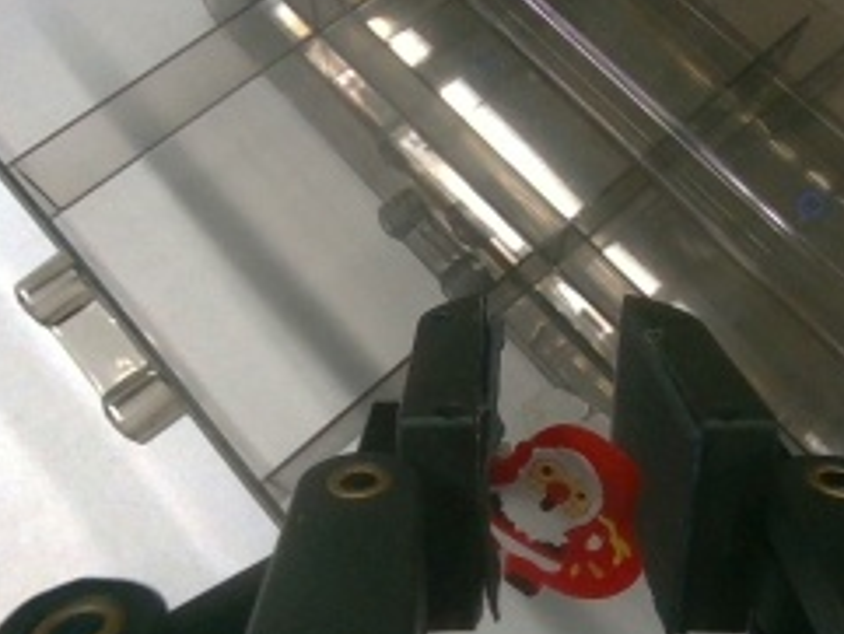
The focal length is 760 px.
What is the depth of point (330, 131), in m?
0.23
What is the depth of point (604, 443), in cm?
9.0
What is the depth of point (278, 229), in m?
0.22
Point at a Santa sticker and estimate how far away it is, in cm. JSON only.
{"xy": [565, 485], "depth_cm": 8.9}
